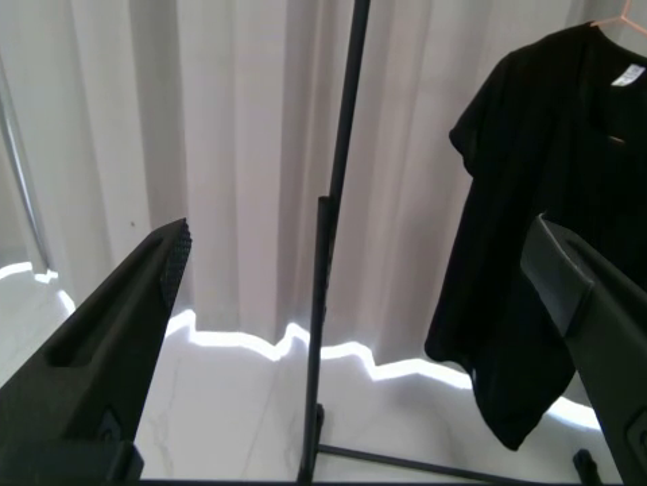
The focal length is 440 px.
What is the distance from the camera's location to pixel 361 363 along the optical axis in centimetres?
140.6

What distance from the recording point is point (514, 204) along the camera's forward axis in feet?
2.368

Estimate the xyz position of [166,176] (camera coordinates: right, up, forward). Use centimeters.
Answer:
(-46.6, 19.8, 130.4)

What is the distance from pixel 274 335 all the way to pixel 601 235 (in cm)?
107.3

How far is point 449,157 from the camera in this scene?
1.126m

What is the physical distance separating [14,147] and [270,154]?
32.62 inches

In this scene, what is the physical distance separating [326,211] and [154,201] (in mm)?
830

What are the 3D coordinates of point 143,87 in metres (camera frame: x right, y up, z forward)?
(-0.471, 0.408, 1.143)

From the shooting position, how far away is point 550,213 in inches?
25.62

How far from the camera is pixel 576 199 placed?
611mm

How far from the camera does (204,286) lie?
4.738 ft

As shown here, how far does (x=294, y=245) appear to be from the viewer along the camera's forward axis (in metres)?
1.378

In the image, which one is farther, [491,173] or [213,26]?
[213,26]

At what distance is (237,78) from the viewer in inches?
43.30

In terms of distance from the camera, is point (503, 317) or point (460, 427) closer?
point (503, 317)

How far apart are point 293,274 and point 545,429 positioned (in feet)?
2.875

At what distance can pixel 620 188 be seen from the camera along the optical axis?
544 mm

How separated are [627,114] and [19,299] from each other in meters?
1.731

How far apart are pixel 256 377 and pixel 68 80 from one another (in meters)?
0.992

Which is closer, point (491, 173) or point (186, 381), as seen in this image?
point (491, 173)

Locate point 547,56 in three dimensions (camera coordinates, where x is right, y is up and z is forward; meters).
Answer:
(0.322, 0.267, 0.624)
